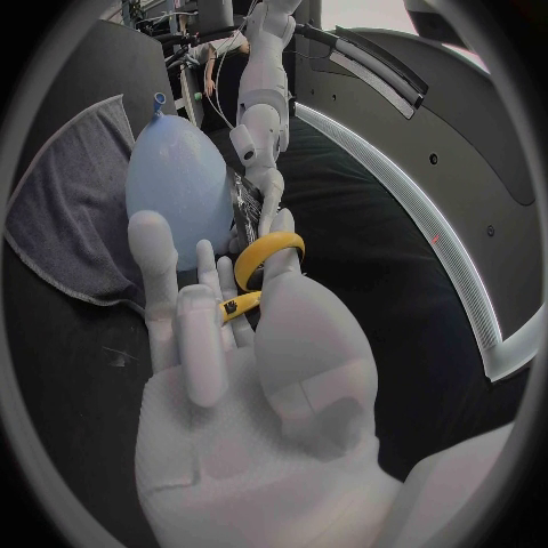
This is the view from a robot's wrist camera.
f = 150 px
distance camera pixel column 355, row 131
130.8 centimeters
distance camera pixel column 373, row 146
117.3 centimeters
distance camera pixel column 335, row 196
116.0 centimeters
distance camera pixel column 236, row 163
141.1 centimeters
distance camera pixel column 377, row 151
114.1 centimeters
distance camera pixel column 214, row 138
192.2 centimeters
